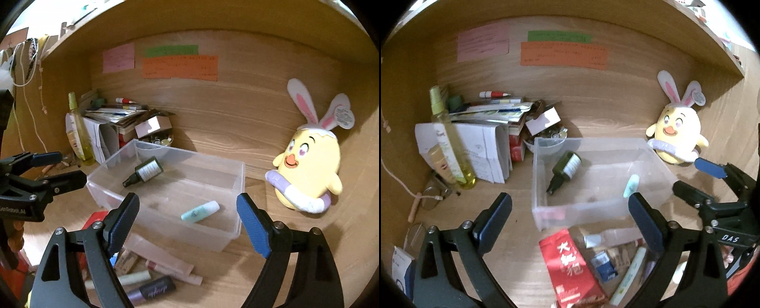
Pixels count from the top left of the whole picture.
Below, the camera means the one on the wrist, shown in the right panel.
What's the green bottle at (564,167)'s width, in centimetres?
about 4.0 cm

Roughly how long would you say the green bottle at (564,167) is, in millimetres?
about 95 mm

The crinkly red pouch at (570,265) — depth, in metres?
about 0.154 m

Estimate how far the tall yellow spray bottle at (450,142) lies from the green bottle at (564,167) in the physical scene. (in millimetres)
about 220 mm

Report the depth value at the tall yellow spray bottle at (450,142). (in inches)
about 7.4 in

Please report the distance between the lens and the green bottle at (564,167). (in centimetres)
about 27.2 cm

